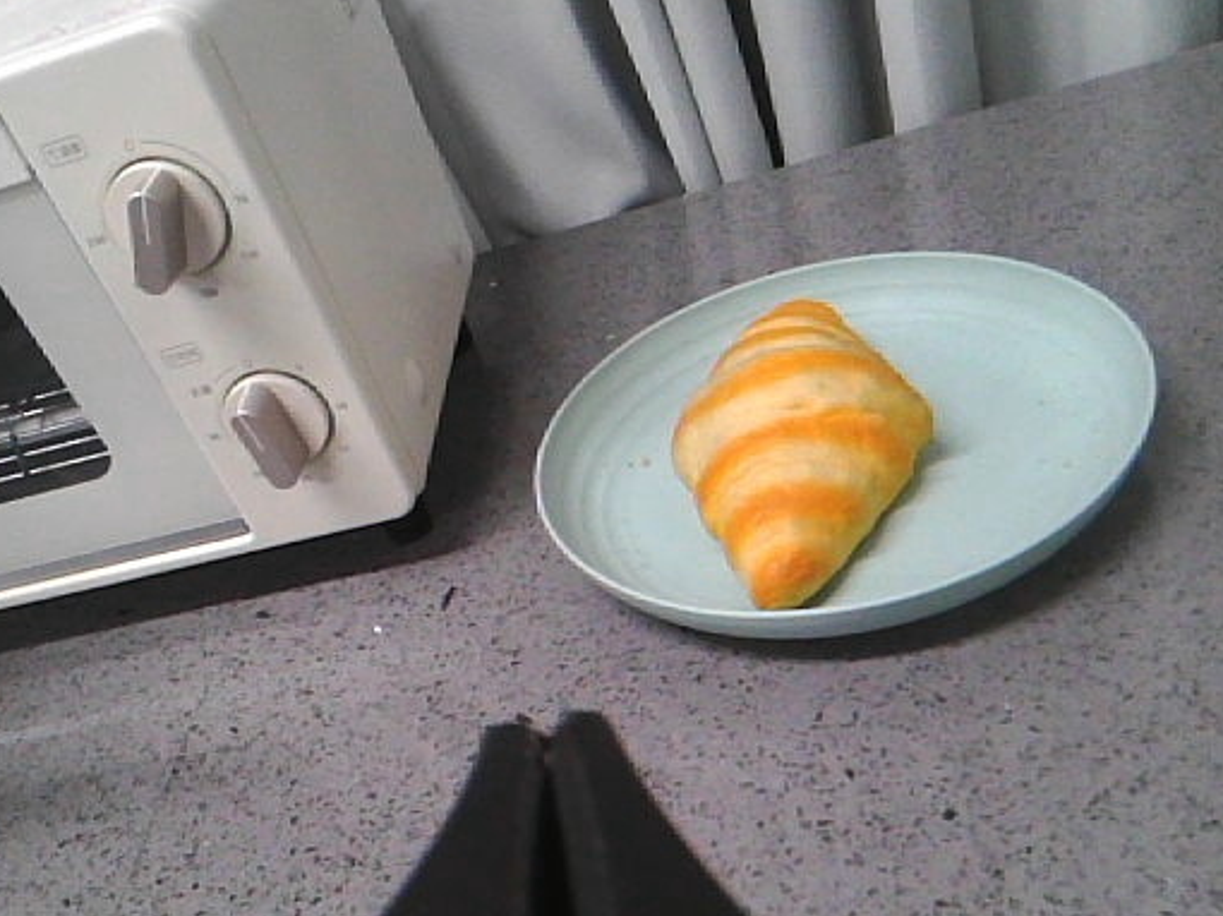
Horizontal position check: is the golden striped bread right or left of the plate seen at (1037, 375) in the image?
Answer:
Left
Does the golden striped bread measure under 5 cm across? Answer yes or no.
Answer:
No
